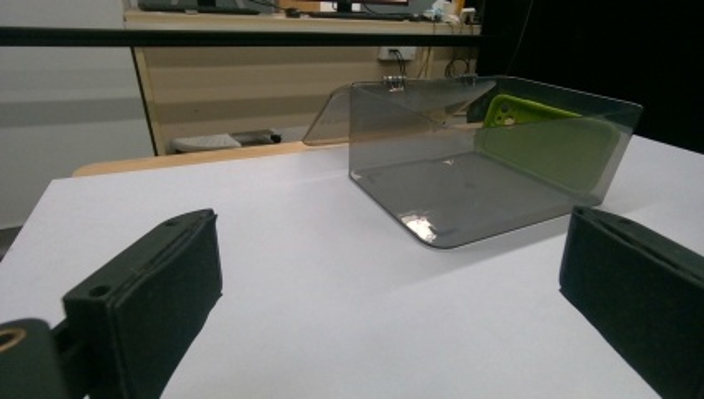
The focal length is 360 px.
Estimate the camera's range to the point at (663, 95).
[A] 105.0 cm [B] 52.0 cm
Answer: [A]
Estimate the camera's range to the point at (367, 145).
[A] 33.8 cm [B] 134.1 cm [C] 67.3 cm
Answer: [A]
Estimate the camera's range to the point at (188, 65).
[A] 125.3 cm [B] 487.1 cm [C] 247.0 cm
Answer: [A]
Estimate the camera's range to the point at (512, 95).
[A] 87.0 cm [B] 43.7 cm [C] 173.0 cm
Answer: [B]
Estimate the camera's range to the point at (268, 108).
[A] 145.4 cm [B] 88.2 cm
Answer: [A]
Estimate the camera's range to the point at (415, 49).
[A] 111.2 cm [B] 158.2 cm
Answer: [B]
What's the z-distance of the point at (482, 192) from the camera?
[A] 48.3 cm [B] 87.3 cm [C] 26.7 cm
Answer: [C]
